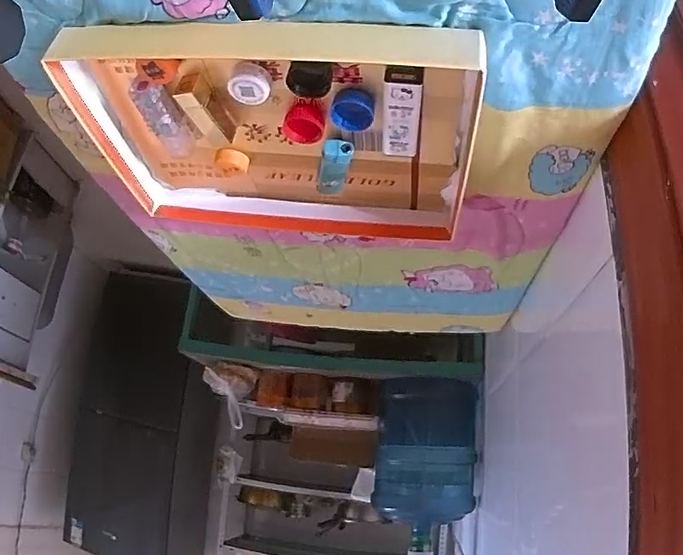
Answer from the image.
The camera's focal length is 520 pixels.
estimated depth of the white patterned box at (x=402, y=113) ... 329mm
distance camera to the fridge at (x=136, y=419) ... 2238mm
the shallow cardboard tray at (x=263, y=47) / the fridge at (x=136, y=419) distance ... 2309mm
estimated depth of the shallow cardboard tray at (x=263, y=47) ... 274mm
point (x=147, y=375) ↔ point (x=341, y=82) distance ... 2261mm
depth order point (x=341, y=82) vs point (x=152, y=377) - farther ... point (x=152, y=377)
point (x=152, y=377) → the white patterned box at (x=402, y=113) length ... 2260mm
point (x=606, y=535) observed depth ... 334mm
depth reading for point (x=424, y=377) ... 1316mm
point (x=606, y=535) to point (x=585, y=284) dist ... 225mm
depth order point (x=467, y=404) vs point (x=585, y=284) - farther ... point (x=467, y=404)
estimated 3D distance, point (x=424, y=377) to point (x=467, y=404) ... 131mm
